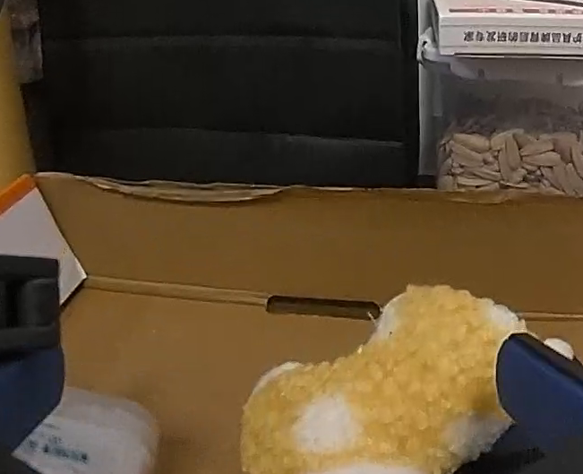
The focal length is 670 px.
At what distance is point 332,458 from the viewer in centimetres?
18.3

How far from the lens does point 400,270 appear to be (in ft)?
1.076

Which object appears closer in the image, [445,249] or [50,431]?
[50,431]

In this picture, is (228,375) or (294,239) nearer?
(228,375)

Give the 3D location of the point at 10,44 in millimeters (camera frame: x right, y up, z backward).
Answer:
(-173, 115, -370)

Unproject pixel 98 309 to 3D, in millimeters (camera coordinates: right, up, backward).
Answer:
(-105, -41, -354)

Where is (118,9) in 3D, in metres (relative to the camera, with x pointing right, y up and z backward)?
(-0.115, 0.149, -0.413)

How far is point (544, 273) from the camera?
31.2 cm

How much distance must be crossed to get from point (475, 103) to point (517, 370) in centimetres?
26.5

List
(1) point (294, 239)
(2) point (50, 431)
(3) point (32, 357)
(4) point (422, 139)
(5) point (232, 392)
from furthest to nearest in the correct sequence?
1. (4) point (422, 139)
2. (1) point (294, 239)
3. (5) point (232, 392)
4. (2) point (50, 431)
5. (3) point (32, 357)

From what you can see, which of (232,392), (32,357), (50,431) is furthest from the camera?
(232,392)

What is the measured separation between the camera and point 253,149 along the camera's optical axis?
0.423 meters

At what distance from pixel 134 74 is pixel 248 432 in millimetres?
292

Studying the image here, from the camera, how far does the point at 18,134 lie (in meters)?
0.387

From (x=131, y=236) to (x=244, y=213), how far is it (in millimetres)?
68

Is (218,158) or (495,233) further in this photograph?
(218,158)

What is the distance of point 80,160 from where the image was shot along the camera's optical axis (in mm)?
466

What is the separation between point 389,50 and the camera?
0.368 m

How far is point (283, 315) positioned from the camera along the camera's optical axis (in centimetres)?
34.3

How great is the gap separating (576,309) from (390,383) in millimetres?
169

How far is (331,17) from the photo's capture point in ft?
1.219

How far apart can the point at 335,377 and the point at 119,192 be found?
18.5 centimetres

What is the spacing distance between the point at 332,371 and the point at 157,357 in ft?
0.449
